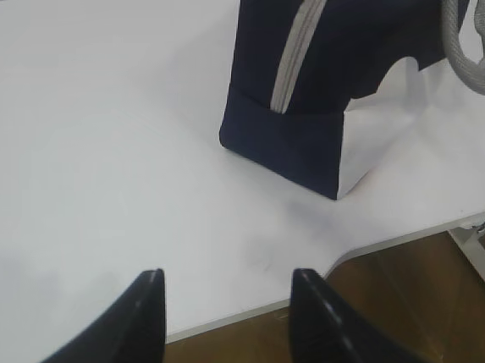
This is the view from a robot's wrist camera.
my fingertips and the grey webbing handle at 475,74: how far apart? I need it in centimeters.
29.5 cm
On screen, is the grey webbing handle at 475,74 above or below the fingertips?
above
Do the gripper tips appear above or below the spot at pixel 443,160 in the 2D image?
below
